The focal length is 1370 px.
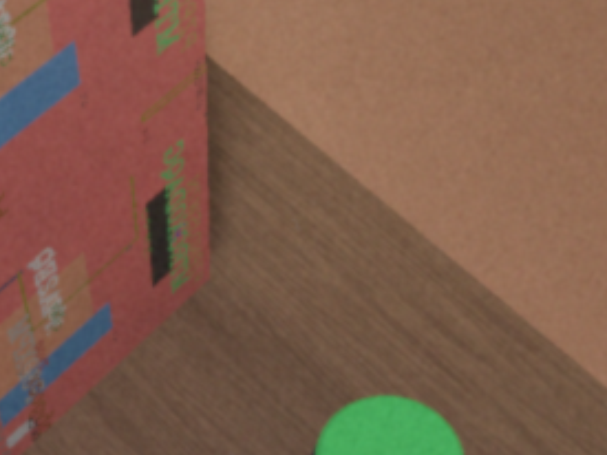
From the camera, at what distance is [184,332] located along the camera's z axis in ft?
2.40

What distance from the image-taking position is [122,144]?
596 mm

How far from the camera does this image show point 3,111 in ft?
1.68

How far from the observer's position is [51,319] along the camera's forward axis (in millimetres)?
631

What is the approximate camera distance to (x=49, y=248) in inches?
23.38

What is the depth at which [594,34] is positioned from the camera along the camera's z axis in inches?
34.53
